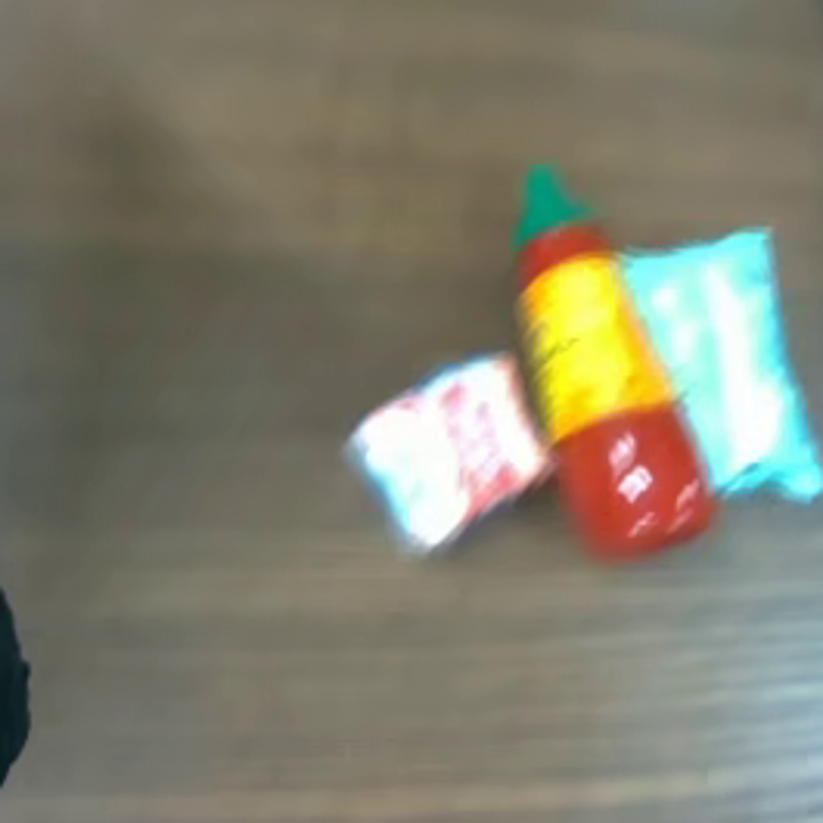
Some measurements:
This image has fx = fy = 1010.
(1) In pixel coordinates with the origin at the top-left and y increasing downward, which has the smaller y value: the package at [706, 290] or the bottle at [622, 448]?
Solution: The package
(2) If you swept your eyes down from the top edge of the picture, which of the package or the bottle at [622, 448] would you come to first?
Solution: The package
